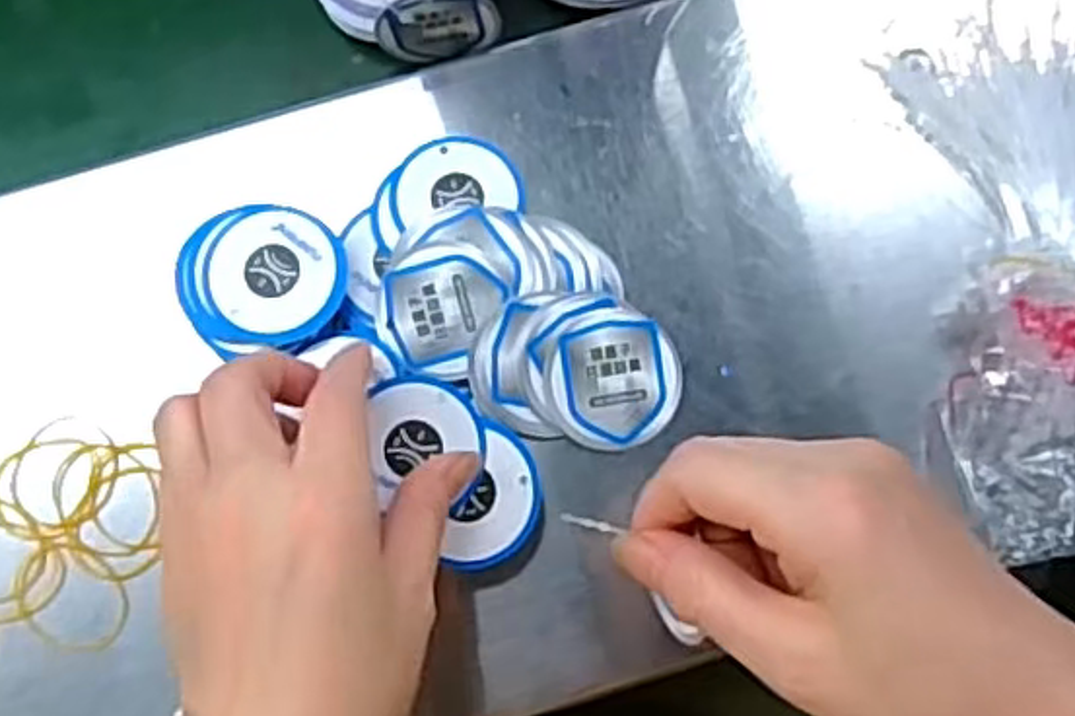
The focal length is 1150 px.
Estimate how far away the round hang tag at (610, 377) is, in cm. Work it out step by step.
Edges: (606, 301), (606, 452)
True span ≈ 5.4 cm
Span in the image = 452 - 301 = 151 px
Depth = focal length × true span / span in the image = 1150 × 5.4 / 151 = 41.1 cm
